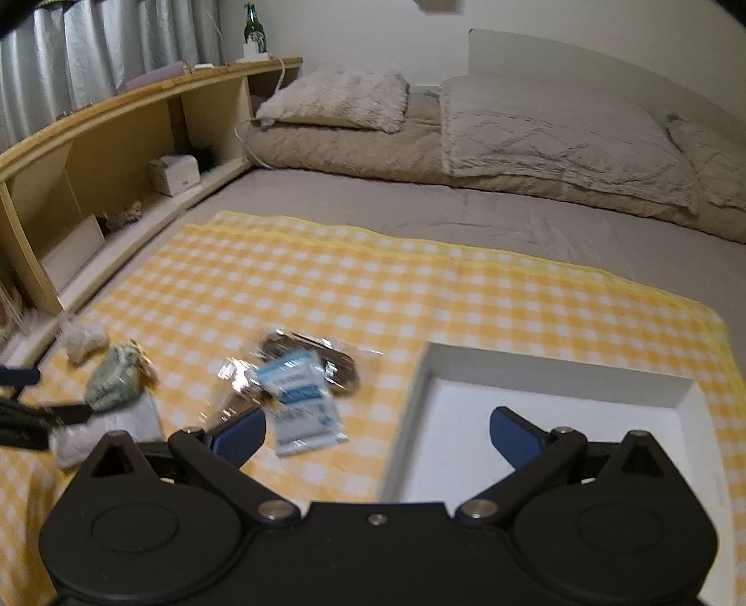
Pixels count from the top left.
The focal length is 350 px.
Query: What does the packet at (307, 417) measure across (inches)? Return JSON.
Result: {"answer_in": 2}
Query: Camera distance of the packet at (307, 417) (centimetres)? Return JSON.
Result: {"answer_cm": 31}
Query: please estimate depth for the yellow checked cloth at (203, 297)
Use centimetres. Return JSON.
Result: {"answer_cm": 46}
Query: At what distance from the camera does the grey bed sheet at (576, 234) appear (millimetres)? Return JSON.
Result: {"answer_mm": 577}
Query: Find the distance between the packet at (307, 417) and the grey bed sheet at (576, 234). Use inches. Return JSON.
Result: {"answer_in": 23}
